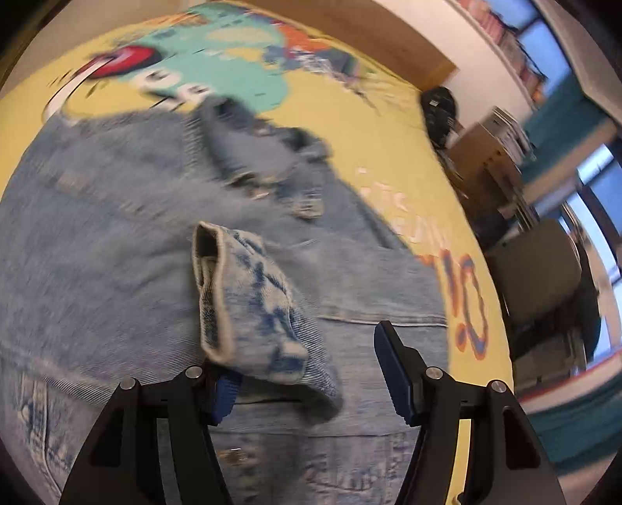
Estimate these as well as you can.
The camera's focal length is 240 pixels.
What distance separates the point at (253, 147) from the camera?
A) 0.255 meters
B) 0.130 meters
A
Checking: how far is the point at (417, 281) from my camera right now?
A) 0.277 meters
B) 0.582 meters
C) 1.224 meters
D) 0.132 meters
A
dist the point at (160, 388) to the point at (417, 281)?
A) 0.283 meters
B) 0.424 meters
A
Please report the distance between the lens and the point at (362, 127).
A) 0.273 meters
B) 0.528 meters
B
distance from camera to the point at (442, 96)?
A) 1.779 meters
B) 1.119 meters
B
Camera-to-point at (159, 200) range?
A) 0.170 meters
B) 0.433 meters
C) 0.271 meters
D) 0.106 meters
A
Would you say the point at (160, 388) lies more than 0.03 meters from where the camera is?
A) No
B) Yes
B
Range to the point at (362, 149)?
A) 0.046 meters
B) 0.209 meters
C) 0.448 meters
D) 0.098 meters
C
